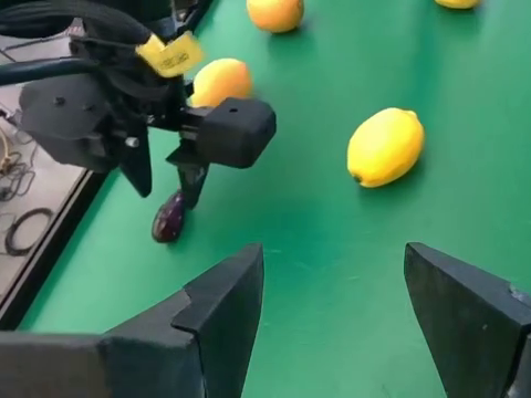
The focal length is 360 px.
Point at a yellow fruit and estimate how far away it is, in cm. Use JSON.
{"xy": [385, 144], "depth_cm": 26.0}
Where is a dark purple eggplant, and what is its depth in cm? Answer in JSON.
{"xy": [169, 220], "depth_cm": 32.6}
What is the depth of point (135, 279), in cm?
32.2
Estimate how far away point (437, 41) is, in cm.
36.4
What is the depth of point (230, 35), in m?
0.507
